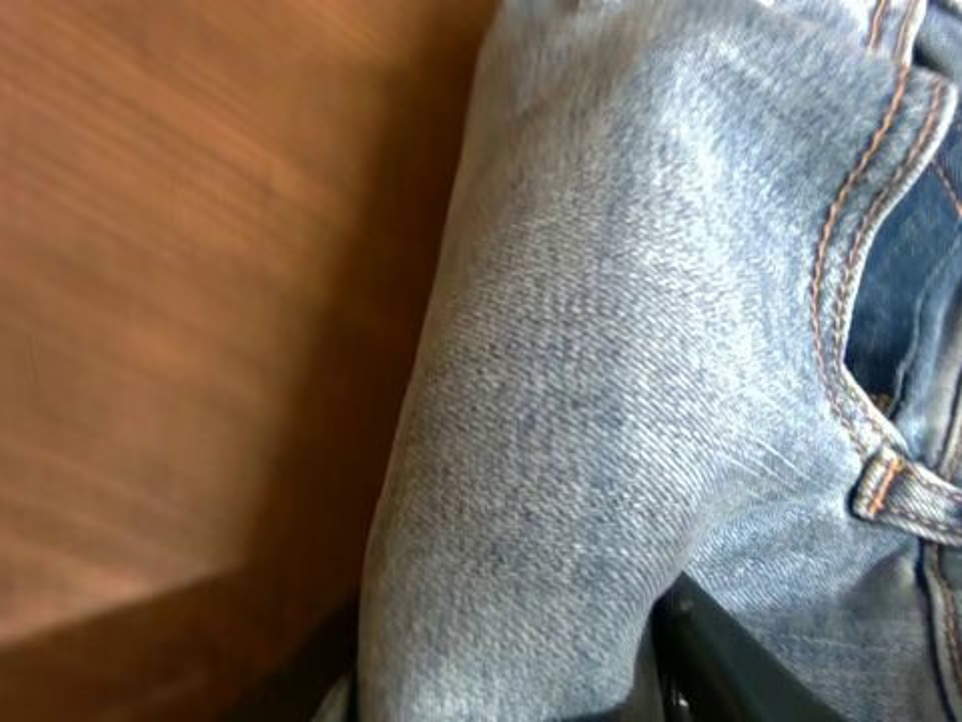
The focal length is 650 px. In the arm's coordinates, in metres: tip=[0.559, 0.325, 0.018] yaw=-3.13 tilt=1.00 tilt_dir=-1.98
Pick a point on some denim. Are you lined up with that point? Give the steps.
Denim: at (780, 303)
Where the gripper would land if it went straight down: (533, 593)
Gap right in the picture ~ 0.033 m
Gap up in the picture ~ 0.046 m
Picture right, in the arm's axes = (cos(yaw), sin(yaw)) = (cos(-3.13), sin(-3.13)) = (-1.000, -0.012)
Picture up, in the arm's axes = (-sin(yaw), cos(yaw)) = (0.012, -1.000)
Move = gap right * picture right + gap up * picture up = 0.033 * (-1.000, -0.012) + 0.046 * (0.012, -1.000) = (-0.032, -0.046) m
Target = tip + move = (0.559, 0.325) + (-0.032, -0.046) = (0.527, 0.279) m
Distance to move = sqrt((-0.032)**2 + (-0.046)**2) = 0.056 m
Lined up (within 0.02 m)? 0.056 >= 0.02, so no
